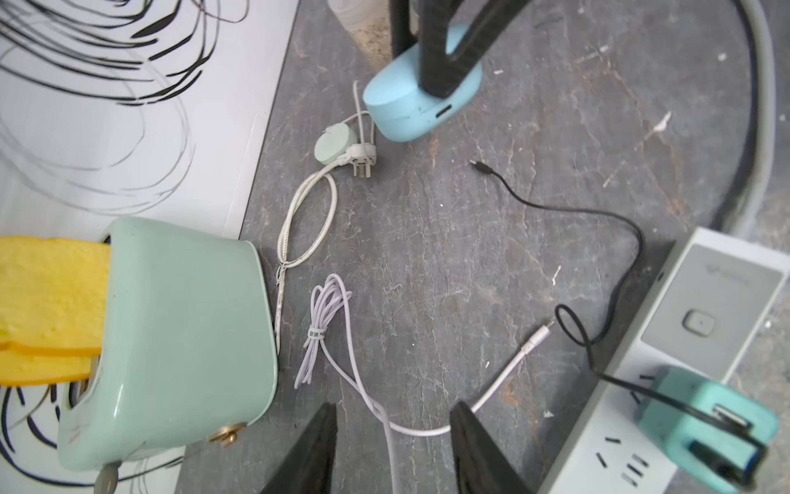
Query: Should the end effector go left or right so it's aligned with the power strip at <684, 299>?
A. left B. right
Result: B. right
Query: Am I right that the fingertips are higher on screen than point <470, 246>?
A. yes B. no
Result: B. no
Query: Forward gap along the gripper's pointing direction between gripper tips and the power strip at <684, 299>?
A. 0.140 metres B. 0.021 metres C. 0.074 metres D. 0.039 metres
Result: C. 0.074 metres
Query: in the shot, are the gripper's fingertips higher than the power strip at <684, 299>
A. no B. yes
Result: A. no
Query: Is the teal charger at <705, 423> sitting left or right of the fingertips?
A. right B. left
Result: A. right
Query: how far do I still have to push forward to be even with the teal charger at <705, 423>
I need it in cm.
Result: 1.4 centimetres
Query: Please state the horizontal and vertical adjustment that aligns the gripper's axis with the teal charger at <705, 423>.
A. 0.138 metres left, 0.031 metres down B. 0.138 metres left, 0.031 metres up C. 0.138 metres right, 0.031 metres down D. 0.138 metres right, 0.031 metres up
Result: C. 0.138 metres right, 0.031 metres down
